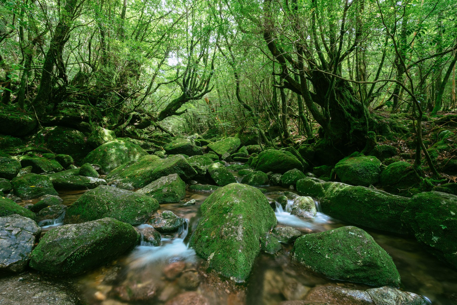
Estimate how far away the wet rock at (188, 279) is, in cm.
255.5
